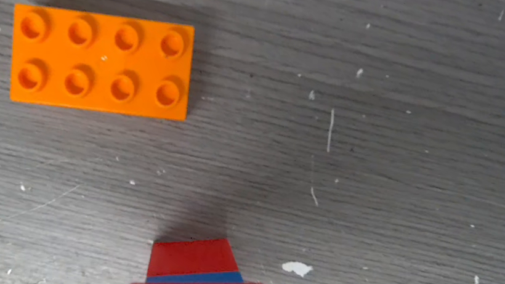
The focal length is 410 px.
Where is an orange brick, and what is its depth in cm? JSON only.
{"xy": [90, 60], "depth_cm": 14.3}
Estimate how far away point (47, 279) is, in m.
0.17
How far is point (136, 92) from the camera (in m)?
0.14
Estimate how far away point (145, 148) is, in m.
0.17
